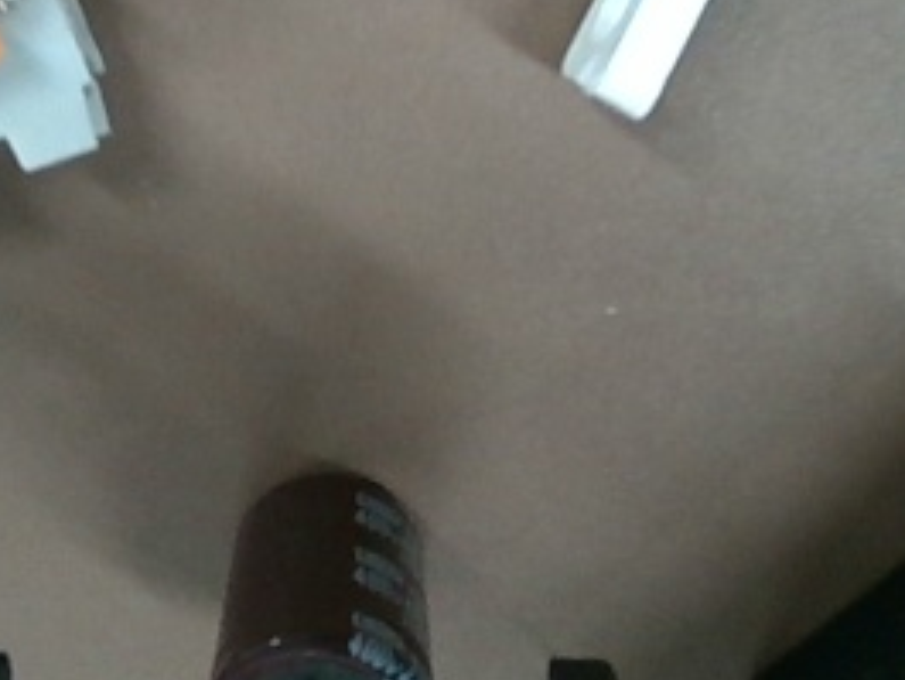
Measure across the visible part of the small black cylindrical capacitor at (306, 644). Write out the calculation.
Physical size ≈ 2.7 cm
Endpoints: (223, 629), (428, 667)
Apparent size = sqrt((428 - 223)^2 + (667 - 629)^2) = 208 px
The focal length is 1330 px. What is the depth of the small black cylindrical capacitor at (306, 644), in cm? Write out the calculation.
Distance from the camera = focal length * physical size / apparent size = 1330 * 2.7 / 208 = 17.3 cm
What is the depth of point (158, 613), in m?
0.21
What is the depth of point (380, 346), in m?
0.20
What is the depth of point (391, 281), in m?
0.20
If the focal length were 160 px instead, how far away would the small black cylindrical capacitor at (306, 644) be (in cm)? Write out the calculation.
Distance from the camera = focal length * physical size / apparent size = 160 * 2.7 / 208 = 2.1 cm
